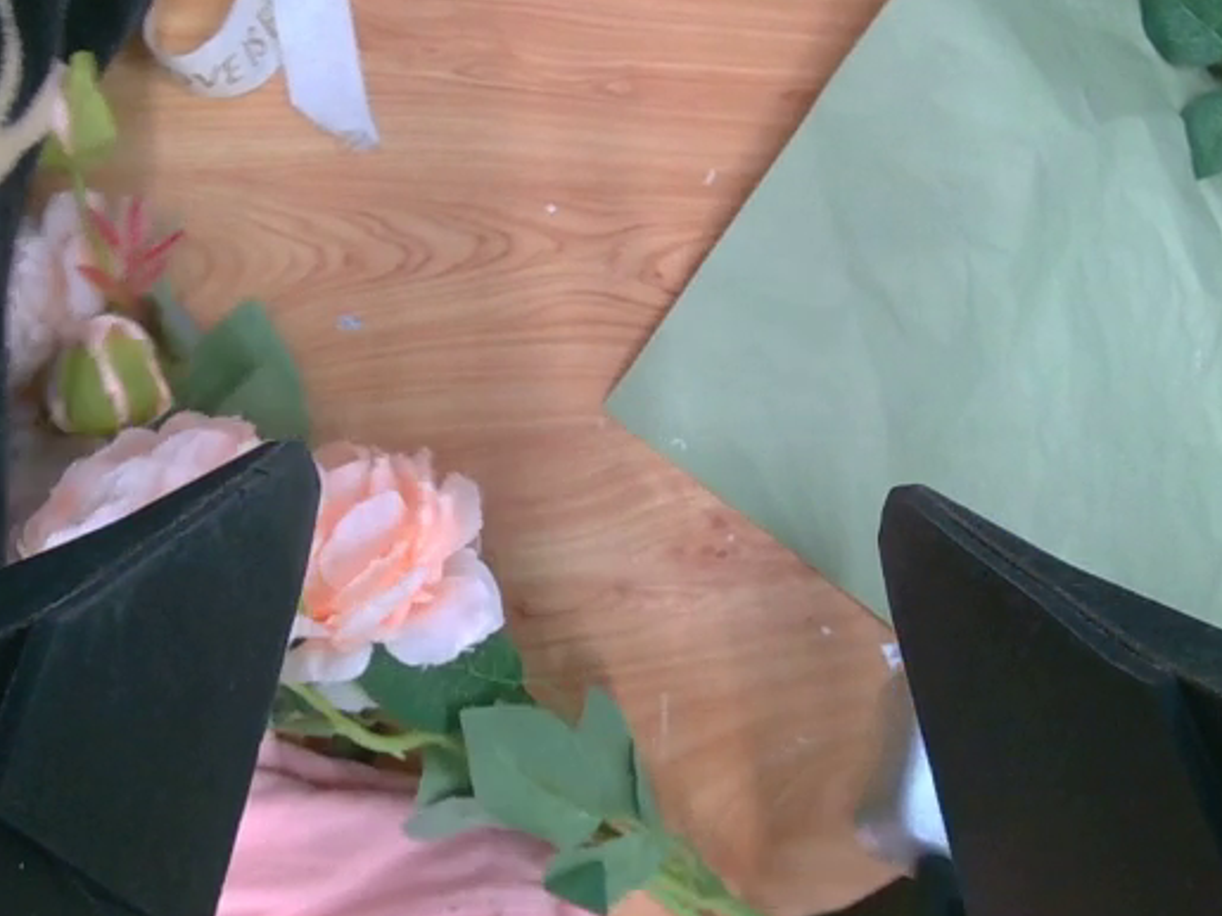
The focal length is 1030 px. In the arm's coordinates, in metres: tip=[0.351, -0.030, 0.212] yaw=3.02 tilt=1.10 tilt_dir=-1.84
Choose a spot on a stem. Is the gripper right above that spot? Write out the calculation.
Stem: pixel (383, 743)
Going straight down, the gripper lands at: (451, 529)
Gap right in the image ≈ -0.010 m
Gap up in the image ≈ -0.060 m
Image right, in the arm's axes = (cos(yaw), sin(yaw)) = (cos(3.02), sin(3.02)) = (-0.993, 0.121)
Image up, in the arm's axes = (-sin(yaw), cos(yaw)) = (-0.121, -0.993)
Move = gap right × image right + gap up × image up = -0.010 × (-0.993, 0.121) + (-0.060) × (-0.121, -0.993) = (0.017, 0.058) m
Target = tip + move = (0.351, -0.030) + (0.017, 0.058) = (0.368, 0.028) m
Distance to move = √(0.017² + 0.058²) = 0.060 m
Lined up (within 0.02 m)? 0.060 ≥ 0.02, so no
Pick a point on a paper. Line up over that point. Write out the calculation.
Paper: pixel (1007, 321)
Going straight down, the gripper lands at: (451, 529)
Gap right in the image ≈ 0.235 m
Gap up in the image ≈ 0.095 m
Image right, in the arm's axes = (cos(yaw), sin(yaw)) = (cos(3.02), sin(3.02)) = (-0.993, 0.121)
Image up, in the arm's axes = (-sin(yaw), cos(yaw)) = (-0.121, -0.993)
Move = gap right × image right + gap up × image up = 0.235 × (-0.993, 0.121) + 0.095 × (-0.121, -0.993) = (-0.245, -0.066) m
Target = tip + move = (0.351, -0.030) + (-0.245, -0.066) = (0.106, -0.096) m
Distance to move = √((-0.245)² + (-0.066)²) = 0.254 m
Lined up to begin with (within 0.02 m)? 0.254 ≥ 0.02, so no
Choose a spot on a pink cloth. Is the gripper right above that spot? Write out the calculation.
Pink cloth: pixel (328, 869)
Going straight down, the gripper lands at: (451, 529)
Gap right in the image ≈ -0.022 m
Gap up in the image ≈ -0.096 m
Image right, in the arm's axes = (cos(yaw), sin(yaw)) = (cos(3.02), sin(3.02)) = (-0.993, 0.121)
Image up, in the arm's axes = (-sin(yaw), cos(yaw)) = (-0.121, -0.993)
Move = gap right × image right + gap up × image up = -0.022 × (-0.993, 0.121) + (-0.096) × (-0.121, -0.993) = (0.033, 0.093) m
Target = tip + move = (0.351, -0.030) + (0.033, 0.093) = (0.384, 0.063) m
Distance to move = √(0.033² + 0.093²) = 0.099 m
Lined up (within 0.02 m)? 0.099 ≥ 0.02, so no
